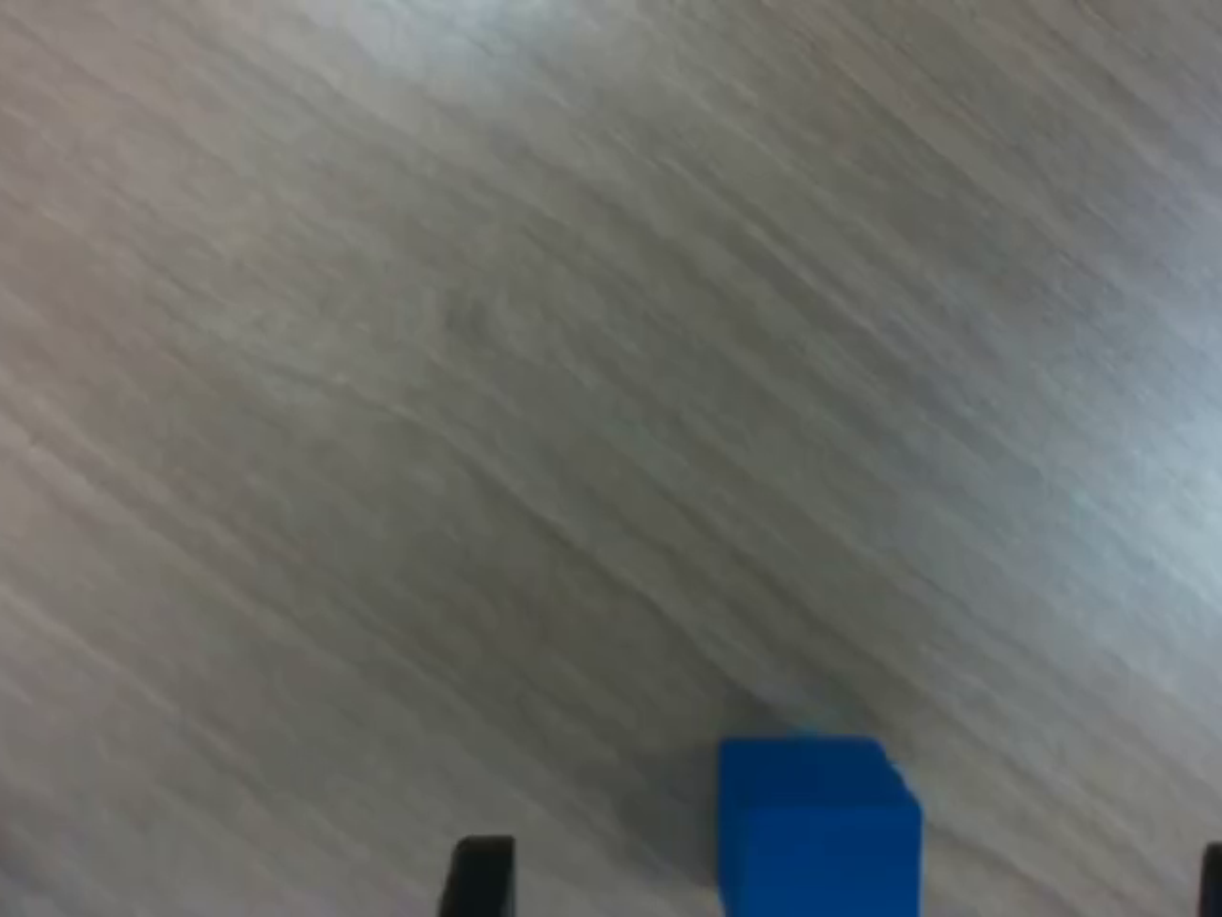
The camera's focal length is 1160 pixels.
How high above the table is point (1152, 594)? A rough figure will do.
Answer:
Its height is 0 inches.
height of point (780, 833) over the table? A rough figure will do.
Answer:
It's 1 inch up.
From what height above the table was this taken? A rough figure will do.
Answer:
It's 7 inches up.
